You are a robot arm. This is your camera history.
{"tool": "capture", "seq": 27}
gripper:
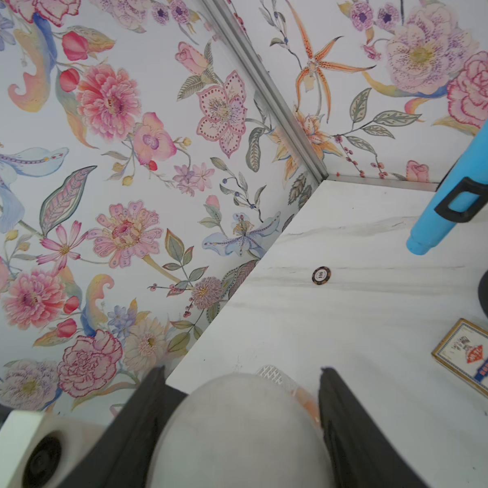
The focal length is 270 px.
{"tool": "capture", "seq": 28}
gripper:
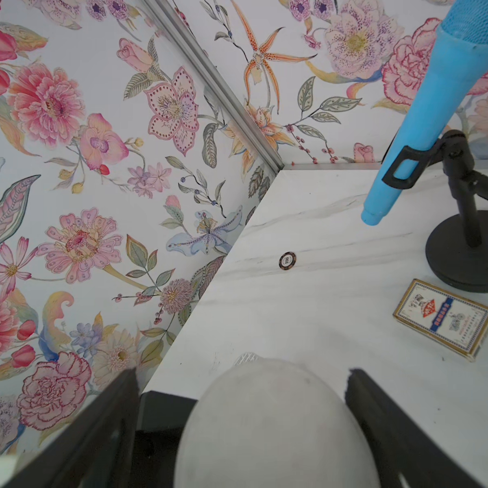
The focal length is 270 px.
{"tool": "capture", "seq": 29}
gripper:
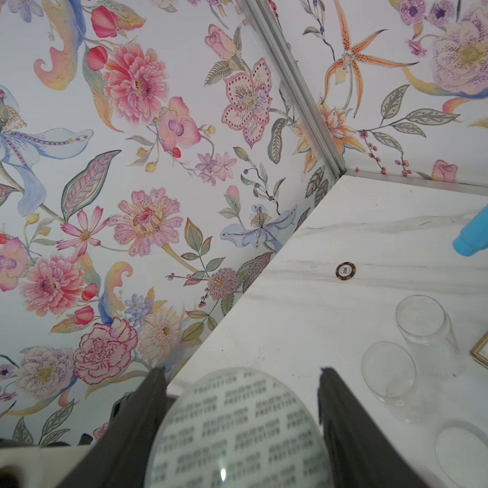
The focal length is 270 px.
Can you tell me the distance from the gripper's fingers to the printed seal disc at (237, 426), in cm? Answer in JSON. {"value_cm": 1.7}
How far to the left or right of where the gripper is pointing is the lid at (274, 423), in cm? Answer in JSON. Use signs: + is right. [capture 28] {"right_cm": 0.8}
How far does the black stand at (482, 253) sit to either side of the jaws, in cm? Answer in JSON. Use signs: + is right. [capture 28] {"right_cm": 30.3}
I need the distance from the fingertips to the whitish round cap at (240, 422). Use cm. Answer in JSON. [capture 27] {"value_cm": 1.8}
